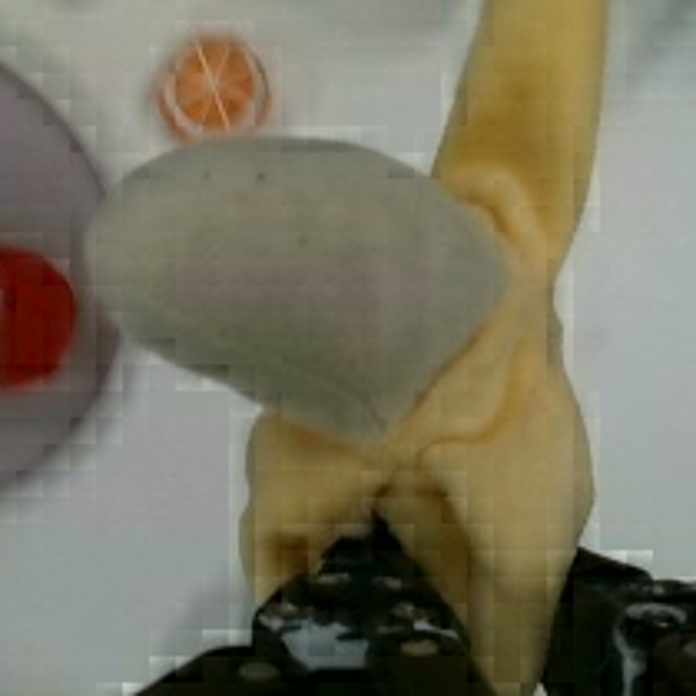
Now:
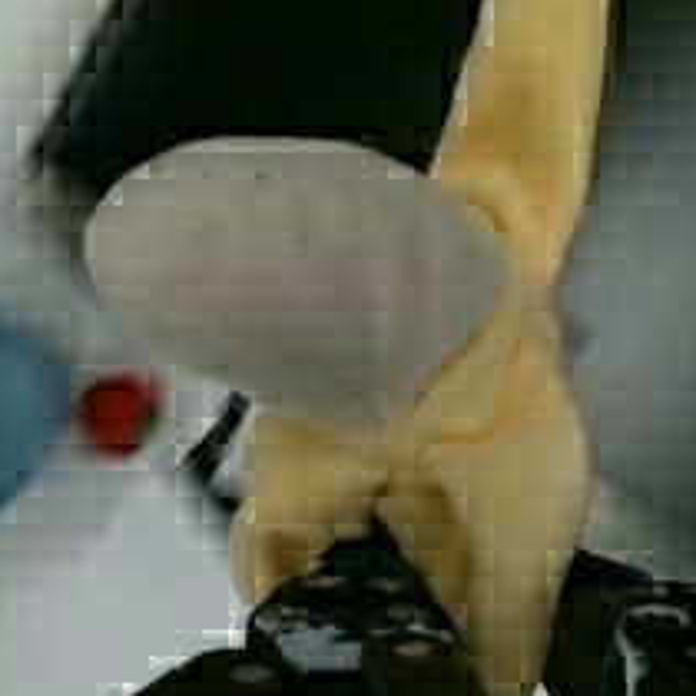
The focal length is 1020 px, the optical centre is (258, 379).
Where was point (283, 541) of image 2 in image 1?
moved
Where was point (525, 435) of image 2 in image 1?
moved
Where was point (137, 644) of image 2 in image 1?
out of view
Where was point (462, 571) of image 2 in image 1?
moved
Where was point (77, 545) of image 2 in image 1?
out of view
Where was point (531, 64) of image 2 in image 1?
moved
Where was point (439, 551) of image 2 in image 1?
moved
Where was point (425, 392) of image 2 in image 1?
moved
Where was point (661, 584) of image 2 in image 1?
on the gripper
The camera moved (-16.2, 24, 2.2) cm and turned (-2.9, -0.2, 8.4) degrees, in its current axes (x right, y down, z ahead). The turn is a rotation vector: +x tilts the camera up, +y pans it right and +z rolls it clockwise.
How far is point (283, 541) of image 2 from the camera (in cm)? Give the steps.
Match in image 1: it moved, so can't triangulate
Estimated depth: about 16.1 cm
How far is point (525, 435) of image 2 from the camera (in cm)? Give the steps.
Match in image 1: it moved, so can't triangulate
Estimated depth: about 15.5 cm
